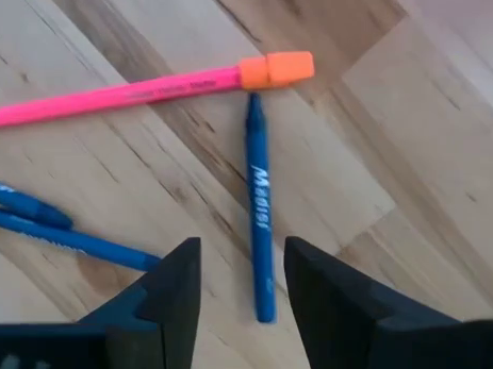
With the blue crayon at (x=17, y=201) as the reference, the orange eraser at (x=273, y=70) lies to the right in the picture.
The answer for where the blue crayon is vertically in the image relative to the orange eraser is down.
